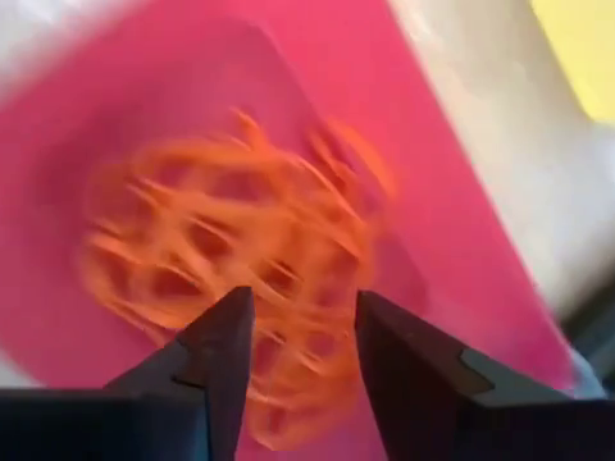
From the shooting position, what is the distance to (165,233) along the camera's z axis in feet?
0.480

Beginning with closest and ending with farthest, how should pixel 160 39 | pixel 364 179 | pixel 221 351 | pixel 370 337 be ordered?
pixel 221 351
pixel 370 337
pixel 160 39
pixel 364 179

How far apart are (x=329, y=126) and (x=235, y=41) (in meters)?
0.048

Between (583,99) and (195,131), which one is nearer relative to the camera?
(195,131)

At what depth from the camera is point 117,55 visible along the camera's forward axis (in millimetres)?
142

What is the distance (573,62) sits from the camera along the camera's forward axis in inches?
8.00

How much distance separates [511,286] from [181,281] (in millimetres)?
117

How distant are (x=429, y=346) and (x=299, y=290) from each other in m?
0.094

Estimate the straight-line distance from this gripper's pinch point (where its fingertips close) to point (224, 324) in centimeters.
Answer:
3.4

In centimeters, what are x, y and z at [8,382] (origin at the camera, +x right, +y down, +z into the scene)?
(-12.0, 6.1, 15.4)

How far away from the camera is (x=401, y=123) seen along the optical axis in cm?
13.1

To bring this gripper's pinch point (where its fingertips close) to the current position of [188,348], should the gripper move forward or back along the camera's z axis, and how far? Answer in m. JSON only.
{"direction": "back", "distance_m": 0.041}

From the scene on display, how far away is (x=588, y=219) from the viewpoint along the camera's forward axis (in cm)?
23.1

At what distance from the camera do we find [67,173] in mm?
144

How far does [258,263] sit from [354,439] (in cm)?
11.2

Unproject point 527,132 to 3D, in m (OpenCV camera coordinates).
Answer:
(0.103, -0.046, 0.206)

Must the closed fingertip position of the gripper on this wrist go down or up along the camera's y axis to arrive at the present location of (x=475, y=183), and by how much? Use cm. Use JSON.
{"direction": "up", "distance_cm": 3.2}

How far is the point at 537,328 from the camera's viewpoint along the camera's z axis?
15.4 cm

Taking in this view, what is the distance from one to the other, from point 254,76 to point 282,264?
7.3cm

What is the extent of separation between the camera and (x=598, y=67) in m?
0.207

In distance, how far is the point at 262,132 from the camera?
0.162 metres

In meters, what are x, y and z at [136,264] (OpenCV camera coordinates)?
(-0.063, 0.012, 0.147)

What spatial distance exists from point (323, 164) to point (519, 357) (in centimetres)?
10.8

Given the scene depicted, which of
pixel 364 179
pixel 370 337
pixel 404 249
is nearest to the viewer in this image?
pixel 370 337

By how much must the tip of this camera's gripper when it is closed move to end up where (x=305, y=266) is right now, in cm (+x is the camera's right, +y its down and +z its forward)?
(-0.1, -0.5, 5.6)

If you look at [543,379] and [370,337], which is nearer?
[370,337]

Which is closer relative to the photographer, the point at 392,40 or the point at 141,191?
the point at 392,40
